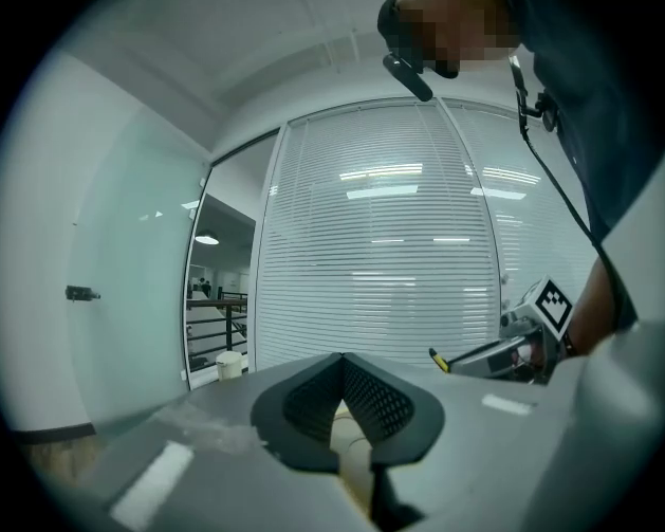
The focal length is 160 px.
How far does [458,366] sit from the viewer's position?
14.4 centimetres

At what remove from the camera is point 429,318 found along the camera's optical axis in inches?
20.93

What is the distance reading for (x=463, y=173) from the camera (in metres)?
0.56

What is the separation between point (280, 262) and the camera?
0.75m

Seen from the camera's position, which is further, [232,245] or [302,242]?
[232,245]

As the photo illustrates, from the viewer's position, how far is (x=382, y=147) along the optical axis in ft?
2.33

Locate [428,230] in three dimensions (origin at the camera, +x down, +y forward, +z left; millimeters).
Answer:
(-150, 588, -394)

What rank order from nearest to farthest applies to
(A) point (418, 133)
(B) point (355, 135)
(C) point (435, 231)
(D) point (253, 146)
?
(C) point (435, 231)
(A) point (418, 133)
(B) point (355, 135)
(D) point (253, 146)

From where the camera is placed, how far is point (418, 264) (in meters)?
0.58

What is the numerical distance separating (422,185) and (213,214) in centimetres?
251.3

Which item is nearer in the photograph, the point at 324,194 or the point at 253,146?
the point at 324,194

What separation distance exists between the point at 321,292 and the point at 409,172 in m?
0.69

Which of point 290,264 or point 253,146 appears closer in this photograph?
point 290,264

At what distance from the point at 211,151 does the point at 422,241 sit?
206.6 centimetres

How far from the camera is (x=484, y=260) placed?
494 millimetres

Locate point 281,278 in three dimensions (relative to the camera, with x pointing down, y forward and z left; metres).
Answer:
(0.060, 0.733, 0.240)

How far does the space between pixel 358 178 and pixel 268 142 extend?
1.03 m

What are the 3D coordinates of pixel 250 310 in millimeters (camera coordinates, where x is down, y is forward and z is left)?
(221, 733, 414)

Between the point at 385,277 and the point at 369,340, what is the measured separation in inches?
10.07

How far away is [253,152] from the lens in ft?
4.21

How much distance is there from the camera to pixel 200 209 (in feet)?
3.90

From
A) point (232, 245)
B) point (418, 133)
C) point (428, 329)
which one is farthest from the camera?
point (232, 245)

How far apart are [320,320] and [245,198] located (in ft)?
6.69
